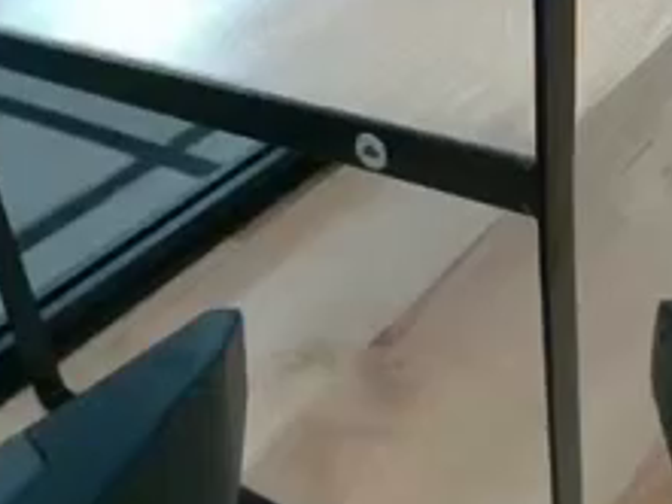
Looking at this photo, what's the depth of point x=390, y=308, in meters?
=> Maybe 0.378 meters.
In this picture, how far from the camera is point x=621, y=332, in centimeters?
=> The depth is 34.9 centimeters.
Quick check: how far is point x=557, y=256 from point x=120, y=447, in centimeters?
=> Somewhere around 11.4 centimeters.
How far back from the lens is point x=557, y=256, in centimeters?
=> 17.3 centimeters from the camera.
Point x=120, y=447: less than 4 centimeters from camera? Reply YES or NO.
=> NO
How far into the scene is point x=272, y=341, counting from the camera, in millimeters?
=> 370 millimeters, roughly.
